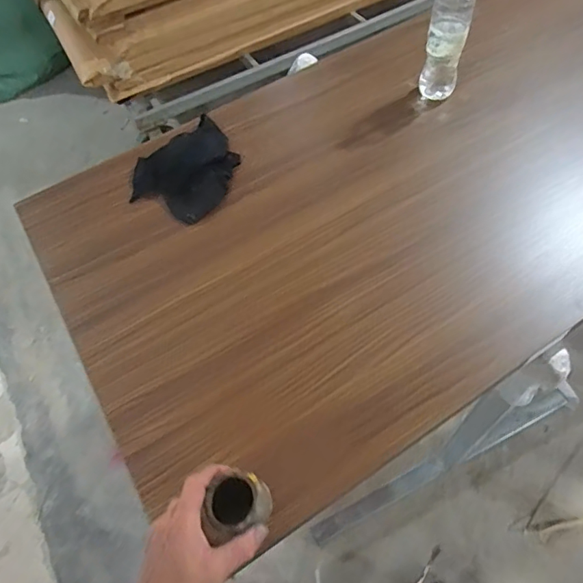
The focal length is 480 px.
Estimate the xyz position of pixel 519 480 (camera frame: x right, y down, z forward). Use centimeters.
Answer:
(63.2, 52.6, 134.1)

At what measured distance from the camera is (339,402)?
0.61 meters

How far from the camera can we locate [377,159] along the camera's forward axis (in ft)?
2.74

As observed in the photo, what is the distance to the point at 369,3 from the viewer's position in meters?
2.06

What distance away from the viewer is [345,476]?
0.57 meters

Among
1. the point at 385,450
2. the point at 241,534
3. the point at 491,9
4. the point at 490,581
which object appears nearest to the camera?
the point at 241,534

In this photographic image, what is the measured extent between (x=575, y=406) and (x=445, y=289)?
0.99m

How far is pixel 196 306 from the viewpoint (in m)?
0.70

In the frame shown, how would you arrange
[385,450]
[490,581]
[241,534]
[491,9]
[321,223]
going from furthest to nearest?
[490,581], [491,9], [321,223], [385,450], [241,534]

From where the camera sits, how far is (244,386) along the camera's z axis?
63.1cm

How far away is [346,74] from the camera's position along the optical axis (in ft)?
3.10

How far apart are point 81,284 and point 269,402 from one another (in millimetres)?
348

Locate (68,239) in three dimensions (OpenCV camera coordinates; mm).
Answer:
(-361, -84, 781)

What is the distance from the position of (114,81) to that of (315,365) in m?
1.55

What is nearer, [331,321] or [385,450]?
[385,450]

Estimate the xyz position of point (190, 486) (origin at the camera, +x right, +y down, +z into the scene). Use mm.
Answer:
(-96, 185, 459)

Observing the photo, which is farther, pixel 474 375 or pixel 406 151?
pixel 406 151

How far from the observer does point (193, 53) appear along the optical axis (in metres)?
1.81

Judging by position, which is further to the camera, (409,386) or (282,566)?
(282,566)

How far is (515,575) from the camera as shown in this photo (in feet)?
4.03

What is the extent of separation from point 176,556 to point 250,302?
1.148 feet

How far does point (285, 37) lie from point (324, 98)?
4.121 ft

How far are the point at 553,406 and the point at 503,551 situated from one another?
429 mm
